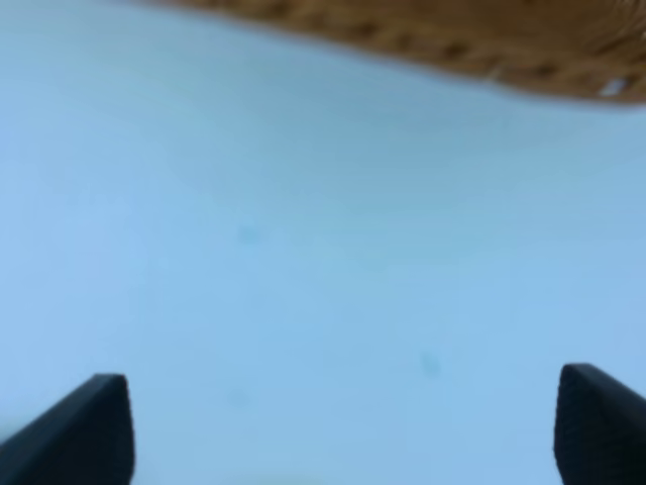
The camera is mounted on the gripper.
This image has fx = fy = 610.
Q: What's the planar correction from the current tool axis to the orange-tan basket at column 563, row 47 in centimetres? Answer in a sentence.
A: Aiming the tool tip at the orange-tan basket at column 563, row 47 without moving forward requires 9.3 cm to the right and 5.1 cm up.
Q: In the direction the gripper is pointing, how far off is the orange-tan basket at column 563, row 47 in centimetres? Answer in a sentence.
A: The orange-tan basket at column 563, row 47 lies ahead of the gripper tips, along the gripper axis, by 14.5 cm.
